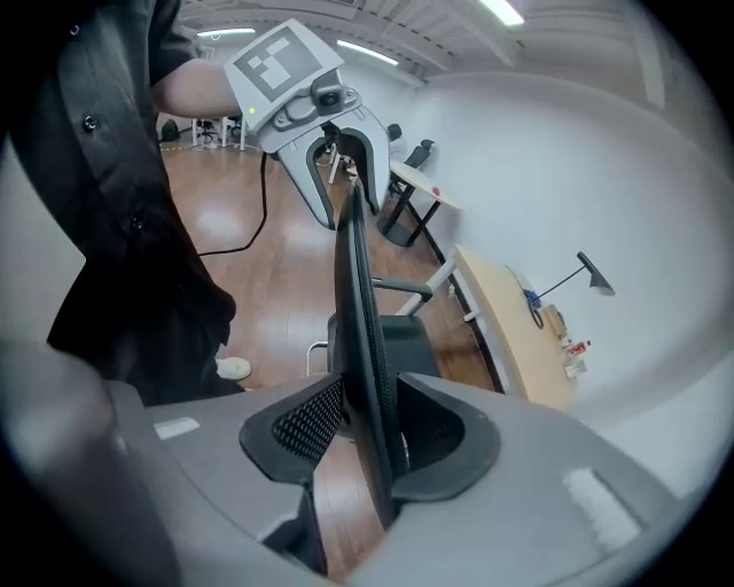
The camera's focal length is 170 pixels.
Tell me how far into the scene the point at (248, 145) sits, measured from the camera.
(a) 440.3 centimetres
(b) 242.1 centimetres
b
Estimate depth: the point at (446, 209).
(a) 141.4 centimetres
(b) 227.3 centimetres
b
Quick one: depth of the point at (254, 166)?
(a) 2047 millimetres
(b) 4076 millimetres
a
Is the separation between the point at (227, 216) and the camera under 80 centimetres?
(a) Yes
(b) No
b
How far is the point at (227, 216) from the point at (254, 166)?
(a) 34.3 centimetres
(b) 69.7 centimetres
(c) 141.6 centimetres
c
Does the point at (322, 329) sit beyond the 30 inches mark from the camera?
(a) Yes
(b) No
a
